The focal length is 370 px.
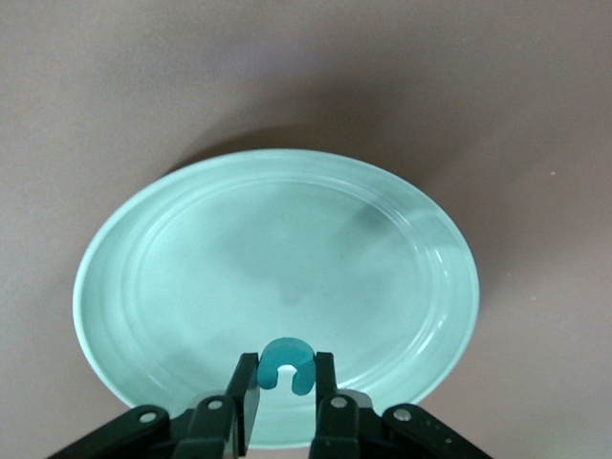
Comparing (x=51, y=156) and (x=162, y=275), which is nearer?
(x=51, y=156)

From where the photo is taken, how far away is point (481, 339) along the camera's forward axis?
0.782ft

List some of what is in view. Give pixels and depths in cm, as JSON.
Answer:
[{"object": "green plate", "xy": [420, 240], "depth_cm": 17.8}]

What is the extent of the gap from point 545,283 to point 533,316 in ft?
0.08

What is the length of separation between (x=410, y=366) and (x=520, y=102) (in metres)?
0.15

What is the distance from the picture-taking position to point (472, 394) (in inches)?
10.45

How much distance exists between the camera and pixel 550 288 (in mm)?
220

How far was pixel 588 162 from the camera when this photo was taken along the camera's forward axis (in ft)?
0.59

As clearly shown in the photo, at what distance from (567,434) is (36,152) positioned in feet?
1.35

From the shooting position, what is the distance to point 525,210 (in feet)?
0.63

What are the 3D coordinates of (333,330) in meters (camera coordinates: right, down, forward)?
(0.014, 0.056, 0.216)

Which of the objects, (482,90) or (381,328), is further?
(381,328)

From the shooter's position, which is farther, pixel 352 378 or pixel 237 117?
pixel 352 378

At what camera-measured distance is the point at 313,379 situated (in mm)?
146

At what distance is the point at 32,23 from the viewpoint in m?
0.13

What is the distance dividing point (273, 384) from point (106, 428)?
0.06m

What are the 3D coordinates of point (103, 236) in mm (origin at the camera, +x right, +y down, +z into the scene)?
(-85, 1, 152)

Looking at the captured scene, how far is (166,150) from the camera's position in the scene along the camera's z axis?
6.30 inches
